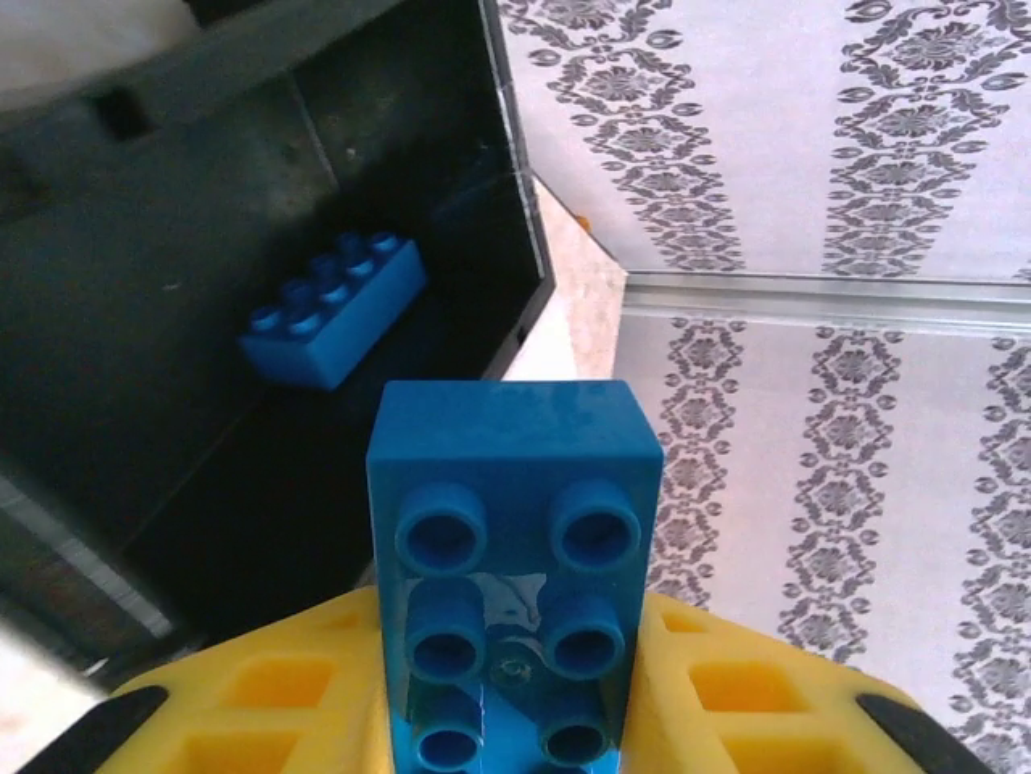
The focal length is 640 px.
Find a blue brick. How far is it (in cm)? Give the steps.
Pixel: (513, 492)
Edge pixels: (379, 578), (645, 578)
Apparent size = 645 - 379 = 266 px
Actual size ~ 3.1 cm
Depth = focal length * actual size / apparent size = 640 * 3.1 / 266 = 7.5 cm
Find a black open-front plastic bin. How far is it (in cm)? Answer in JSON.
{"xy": [169, 189], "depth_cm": 17.7}
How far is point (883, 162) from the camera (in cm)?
35.1
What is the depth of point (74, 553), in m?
0.125
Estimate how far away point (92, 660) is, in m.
0.140
